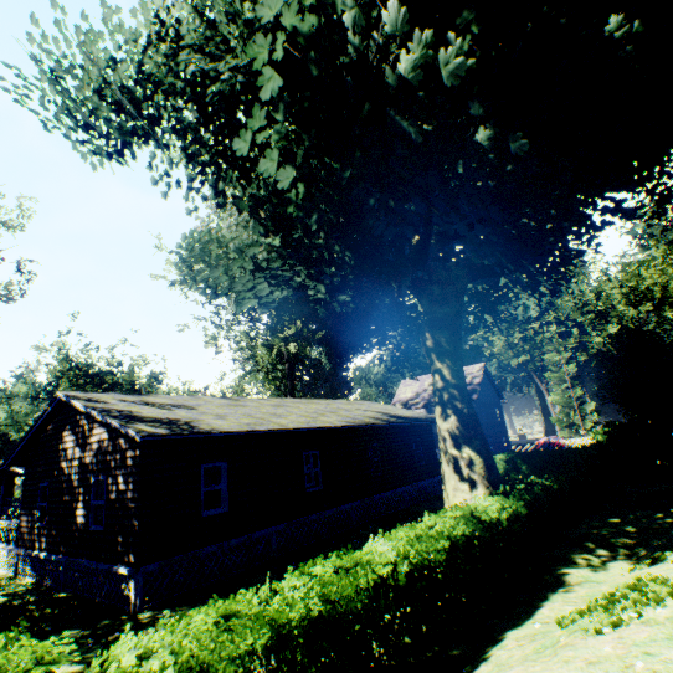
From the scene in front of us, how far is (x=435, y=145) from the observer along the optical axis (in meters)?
7.43

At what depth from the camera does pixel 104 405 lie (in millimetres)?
13615

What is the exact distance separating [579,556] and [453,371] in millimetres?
6661

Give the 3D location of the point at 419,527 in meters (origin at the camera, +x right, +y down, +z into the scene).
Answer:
(1.74, 4.03, 8.65)

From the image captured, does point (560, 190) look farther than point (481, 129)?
Yes

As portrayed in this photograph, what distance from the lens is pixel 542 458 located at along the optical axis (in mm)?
27167

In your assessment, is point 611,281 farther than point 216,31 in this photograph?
Yes

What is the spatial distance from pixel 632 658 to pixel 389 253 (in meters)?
9.46

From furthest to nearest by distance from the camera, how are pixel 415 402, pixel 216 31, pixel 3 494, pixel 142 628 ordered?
pixel 3 494 > pixel 415 402 > pixel 142 628 > pixel 216 31

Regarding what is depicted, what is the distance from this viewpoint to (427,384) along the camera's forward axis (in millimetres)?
51744

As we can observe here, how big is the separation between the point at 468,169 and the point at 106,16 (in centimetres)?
849

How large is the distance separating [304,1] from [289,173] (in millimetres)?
2865

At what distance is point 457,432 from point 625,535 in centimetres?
536

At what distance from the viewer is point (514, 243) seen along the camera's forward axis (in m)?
11.7

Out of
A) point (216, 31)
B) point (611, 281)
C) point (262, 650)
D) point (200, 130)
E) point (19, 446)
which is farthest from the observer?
point (611, 281)

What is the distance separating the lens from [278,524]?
49.5ft

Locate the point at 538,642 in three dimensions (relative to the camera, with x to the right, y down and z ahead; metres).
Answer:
(2.81, 4.27, 5.82)

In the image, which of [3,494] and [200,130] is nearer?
[200,130]

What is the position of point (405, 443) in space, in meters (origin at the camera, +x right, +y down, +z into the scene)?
(4.08, 6.37, 24.08)

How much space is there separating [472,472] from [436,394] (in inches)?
119

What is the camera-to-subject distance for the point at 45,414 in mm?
15474

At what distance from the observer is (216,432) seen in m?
12.4

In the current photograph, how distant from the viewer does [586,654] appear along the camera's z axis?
4.39 meters
